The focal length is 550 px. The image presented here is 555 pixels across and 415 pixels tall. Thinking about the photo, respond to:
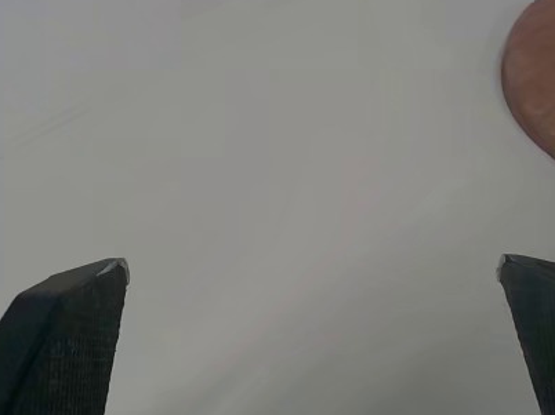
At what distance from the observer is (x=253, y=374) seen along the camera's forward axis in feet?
0.492

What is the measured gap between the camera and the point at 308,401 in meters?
0.139

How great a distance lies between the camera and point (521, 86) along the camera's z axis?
22.2 centimetres

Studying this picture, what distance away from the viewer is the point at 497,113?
8.96 inches

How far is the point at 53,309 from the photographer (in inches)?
2.77

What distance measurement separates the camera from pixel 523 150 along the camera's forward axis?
0.706ft

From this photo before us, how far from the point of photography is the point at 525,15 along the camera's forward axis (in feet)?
0.799

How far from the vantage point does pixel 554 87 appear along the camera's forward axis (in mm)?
219

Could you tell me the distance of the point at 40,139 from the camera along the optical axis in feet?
0.806
